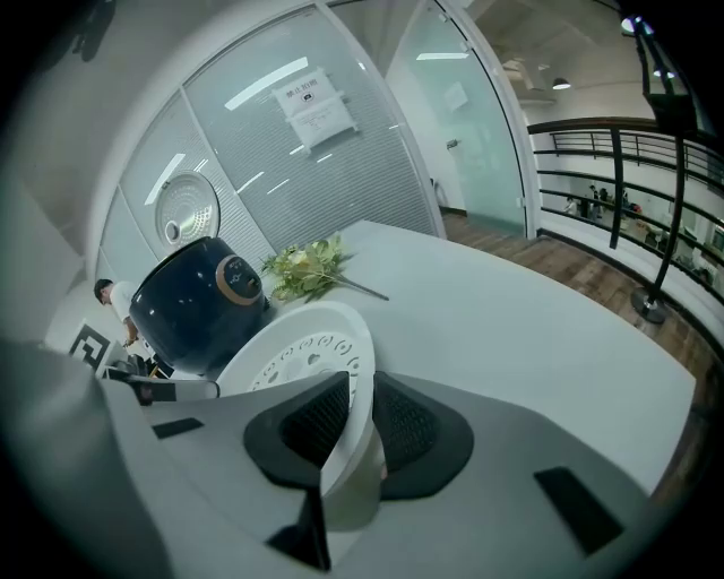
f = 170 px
Q: From where this photo was taken, how far away is the surface at x=428, y=241 in cm? Leave out the unit.
A: 30.1
Q: Relative to the camera, is the surface at x=376, y=330 nearer than the surface at x=296, y=268? Return a boolean.
A: True
Q: What's the distance to the surface at x=382, y=351 from the camera position in cm? Leave out the unit.
A: 16.1
Q: For this image, is the camera closer to the surface at x=226, y=167 or not, when compared with the surface at x=441, y=270? Return a boolean.
A: False
